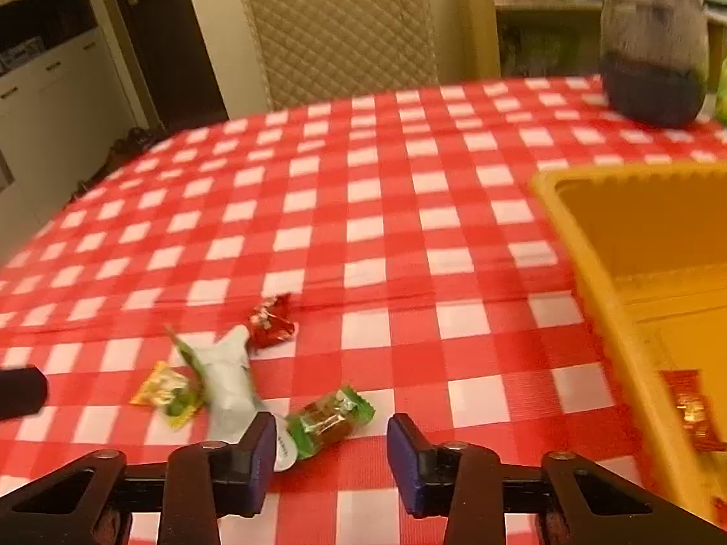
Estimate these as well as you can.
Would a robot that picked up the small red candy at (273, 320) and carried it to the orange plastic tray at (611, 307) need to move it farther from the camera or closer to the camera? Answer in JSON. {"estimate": "closer"}
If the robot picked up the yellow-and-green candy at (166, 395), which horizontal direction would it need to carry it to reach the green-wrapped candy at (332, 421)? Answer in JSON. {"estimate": "right"}
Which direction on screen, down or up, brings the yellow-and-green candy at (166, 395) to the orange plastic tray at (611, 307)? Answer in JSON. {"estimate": "up"}
